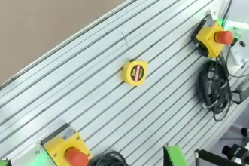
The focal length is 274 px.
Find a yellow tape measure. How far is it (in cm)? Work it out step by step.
Pixel: (135, 72)
Endpoints: (135, 60), (135, 86)
Apparent size = 86 - 60 = 26 px
Real size ≈ 6.1 cm
Depth = focal length × real size / apparent size = 274 × 6.1 / 26 = 64.3 cm
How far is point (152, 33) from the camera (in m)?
0.651
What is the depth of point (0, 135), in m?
0.527
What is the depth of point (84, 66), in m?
0.586
